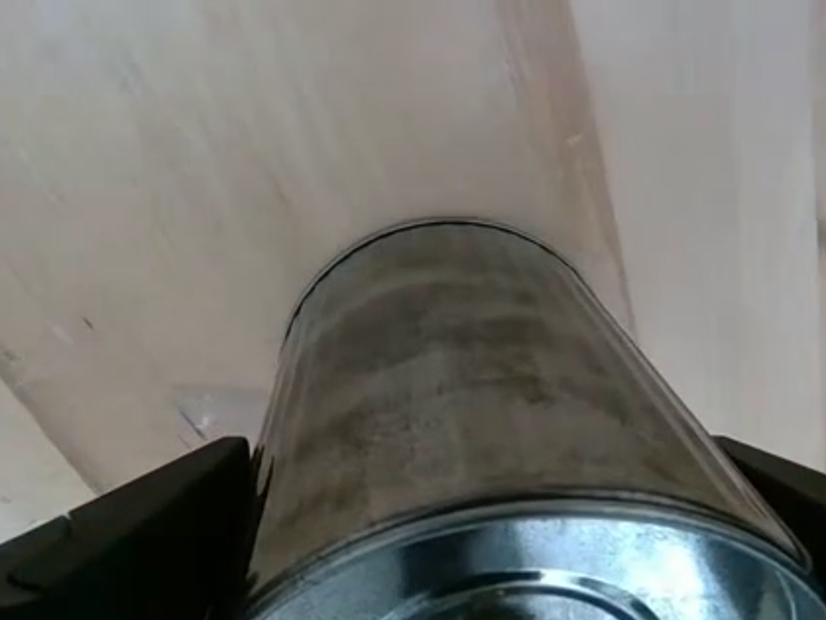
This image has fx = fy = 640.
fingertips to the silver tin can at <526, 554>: 46 millimetres
